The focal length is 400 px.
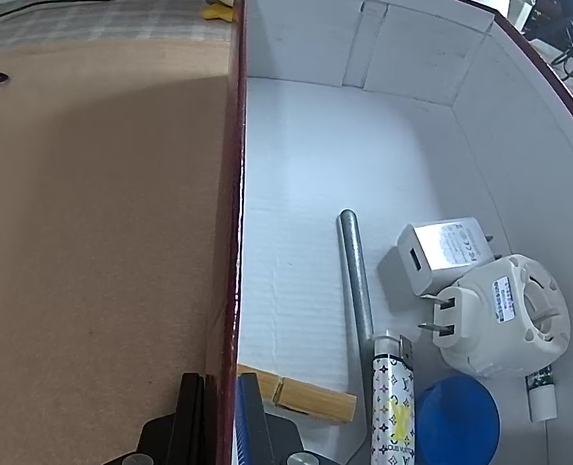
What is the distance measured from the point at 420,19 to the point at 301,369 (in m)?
0.252

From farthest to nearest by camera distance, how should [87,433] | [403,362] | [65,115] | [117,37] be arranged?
[117,37] → [65,115] → [403,362] → [87,433]

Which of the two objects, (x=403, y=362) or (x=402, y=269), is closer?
(x=403, y=362)

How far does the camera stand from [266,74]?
11.67 inches

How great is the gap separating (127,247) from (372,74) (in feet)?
0.745

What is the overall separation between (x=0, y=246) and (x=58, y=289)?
50mm

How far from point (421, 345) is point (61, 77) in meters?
0.323

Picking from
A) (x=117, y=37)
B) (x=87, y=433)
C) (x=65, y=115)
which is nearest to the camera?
(x=87, y=433)

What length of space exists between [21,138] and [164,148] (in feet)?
0.350

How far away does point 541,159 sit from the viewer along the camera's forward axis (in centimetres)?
21.4

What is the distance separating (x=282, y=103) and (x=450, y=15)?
0.147 m

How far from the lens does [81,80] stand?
0.276m

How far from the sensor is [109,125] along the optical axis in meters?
0.248

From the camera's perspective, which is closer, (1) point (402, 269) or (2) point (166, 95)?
(1) point (402, 269)

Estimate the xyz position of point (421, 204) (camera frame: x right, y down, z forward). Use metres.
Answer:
(0.087, -0.020, 0.251)

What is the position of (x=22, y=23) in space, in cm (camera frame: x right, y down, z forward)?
(-27.6, -24.7, 33.6)

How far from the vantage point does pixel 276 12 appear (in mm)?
253

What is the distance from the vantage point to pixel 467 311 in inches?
6.65

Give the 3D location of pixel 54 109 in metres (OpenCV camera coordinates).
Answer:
(-0.166, -0.097, 0.253)

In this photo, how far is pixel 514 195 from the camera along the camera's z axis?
244 mm

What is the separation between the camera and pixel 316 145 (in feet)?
0.861

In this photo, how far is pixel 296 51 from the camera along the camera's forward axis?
0.282 meters

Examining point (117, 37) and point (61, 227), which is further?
point (117, 37)
